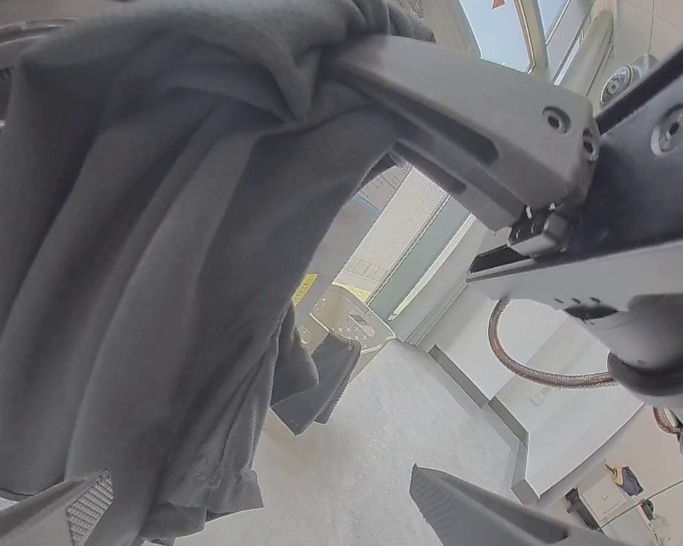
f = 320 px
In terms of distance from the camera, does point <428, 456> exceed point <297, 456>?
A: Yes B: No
A
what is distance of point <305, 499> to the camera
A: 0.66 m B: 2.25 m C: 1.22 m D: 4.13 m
A
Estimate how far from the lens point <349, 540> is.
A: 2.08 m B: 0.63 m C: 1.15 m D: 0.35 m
B
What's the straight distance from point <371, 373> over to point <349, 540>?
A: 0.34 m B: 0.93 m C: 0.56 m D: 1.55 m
B
